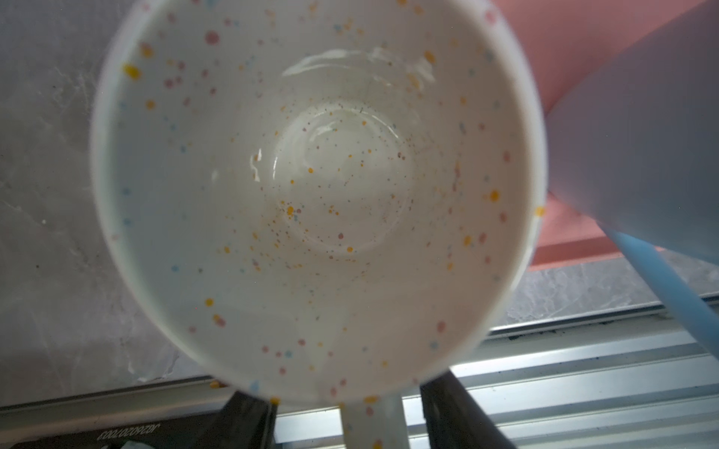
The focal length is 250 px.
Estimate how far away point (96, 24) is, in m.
0.136
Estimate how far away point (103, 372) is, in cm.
17.3
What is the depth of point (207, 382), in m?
0.177
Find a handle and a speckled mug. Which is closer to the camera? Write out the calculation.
Handle: pixel (370, 424), depth ≈ 6.6 cm
Speckled mug: pixel (311, 195), depth ≈ 13.3 cm
Comparison: 6.6 < 13.3
Closer to the camera: handle
